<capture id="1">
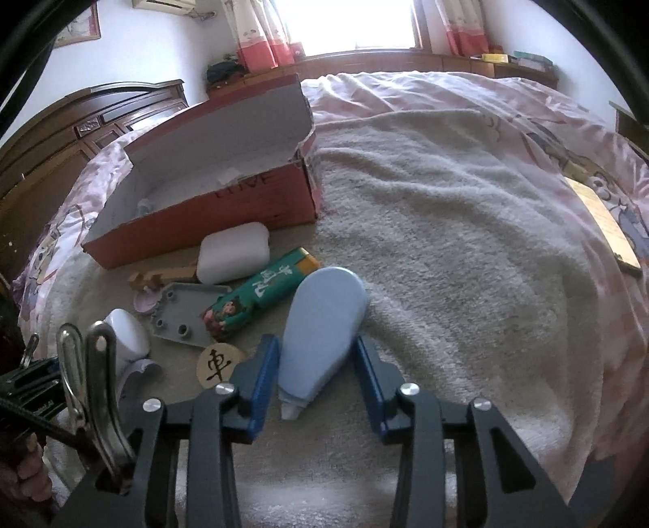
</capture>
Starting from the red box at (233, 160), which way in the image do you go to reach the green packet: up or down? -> Down.
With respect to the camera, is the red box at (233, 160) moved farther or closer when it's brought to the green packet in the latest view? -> Closer.
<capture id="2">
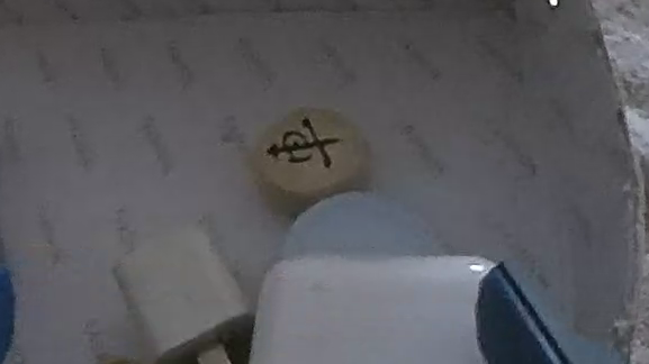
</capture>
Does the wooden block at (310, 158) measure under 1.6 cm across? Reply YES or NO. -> NO.
